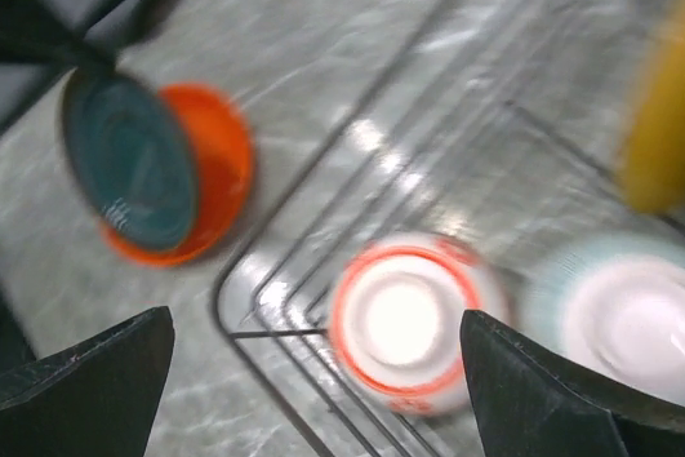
### For a person standing where the camera is and facing the same way, which hand, right or left, is nearer to the dish rack seen at (x=481, y=140)?
Right.

### Which side of the image has the yellow plate seen at (x=679, y=150) in it, right or left?
Right.

### If the picture stays fixed, which way must the frame move to put the dish rack seen at (x=481, y=140) in the centre, left or right?
Right.

### If the camera were level and pointing due south, would the yellow plate seen at (x=679, y=150) be toward the east or west?
West.

